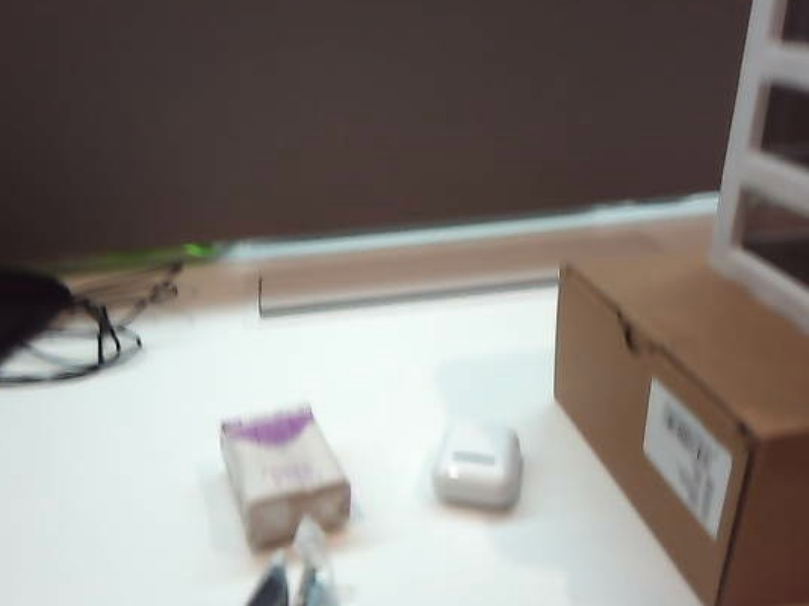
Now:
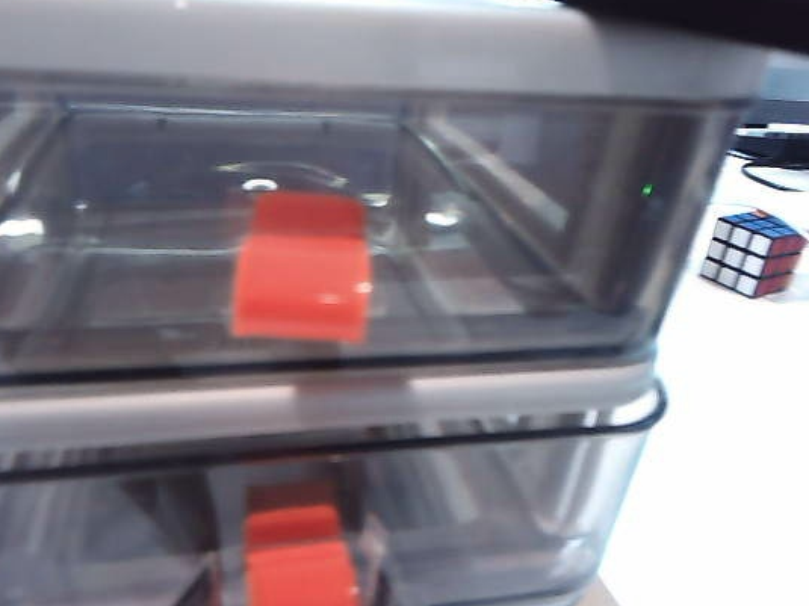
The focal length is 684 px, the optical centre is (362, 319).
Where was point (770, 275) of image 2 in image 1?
out of view
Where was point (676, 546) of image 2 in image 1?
out of view
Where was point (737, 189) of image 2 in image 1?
out of view
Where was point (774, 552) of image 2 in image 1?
out of view
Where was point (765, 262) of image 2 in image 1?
out of view
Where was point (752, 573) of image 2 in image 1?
out of view
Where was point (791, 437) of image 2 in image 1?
out of view
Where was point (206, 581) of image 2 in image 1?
on the gripper
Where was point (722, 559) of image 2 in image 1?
out of view
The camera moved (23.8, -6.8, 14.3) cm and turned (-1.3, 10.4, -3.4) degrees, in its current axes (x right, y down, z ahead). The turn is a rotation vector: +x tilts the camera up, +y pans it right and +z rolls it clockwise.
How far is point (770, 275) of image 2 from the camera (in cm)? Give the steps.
Match in image 1: out of view, so can't triangulate
Depth by eye ~ 60.7 cm
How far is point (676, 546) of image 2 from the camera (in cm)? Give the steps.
Match in image 1: out of view, so can't triangulate
Depth by eye ~ 35.9 cm
